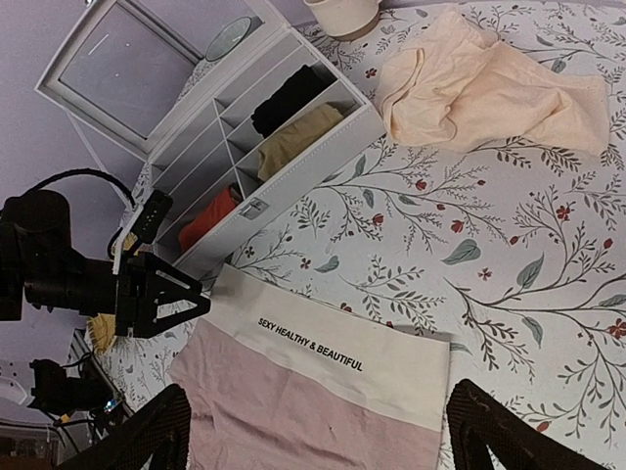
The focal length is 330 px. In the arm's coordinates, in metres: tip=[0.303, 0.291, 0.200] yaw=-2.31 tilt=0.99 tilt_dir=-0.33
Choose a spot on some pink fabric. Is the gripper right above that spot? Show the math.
Pink fabric: pixel (261, 415)
Where the gripper would land: (439, 378)
Error right in the picture ~ -0.185 m
Error up in the picture ~ -0.033 m
Picture right, in the arm's axes = (cos(yaw), sin(yaw)) = (cos(-2.31), sin(-2.31)) = (-0.674, -0.739)
Picture up, in the arm's axes = (-sin(yaw), cos(yaw)) = (0.739, -0.674)
Move = error right * picture right + error up * picture up = -0.185 * (-0.674, -0.739) + (-0.033) * (0.739, -0.674) = (0.100, 0.159) m
New position = tip + move = (0.303, 0.291) + (0.100, 0.159) = (0.403, 0.450) m
Length of the move = sqrt(0.100**2 + 0.159**2) = 0.188 m
Lined up (within 0.02 m)? 0.188 >= 0.02, so no
